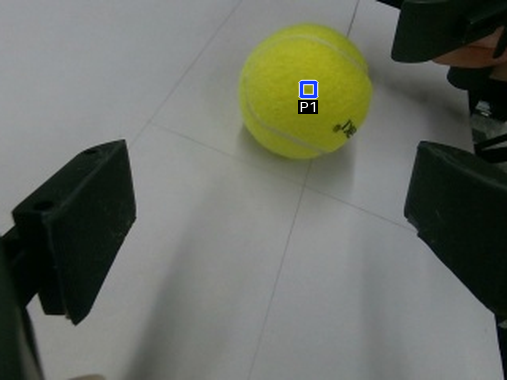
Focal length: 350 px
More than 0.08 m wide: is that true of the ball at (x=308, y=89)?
no

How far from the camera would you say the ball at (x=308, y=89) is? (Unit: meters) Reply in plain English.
The estimated depth of the ball at (x=308, y=89) from the camera is 0.147 m.

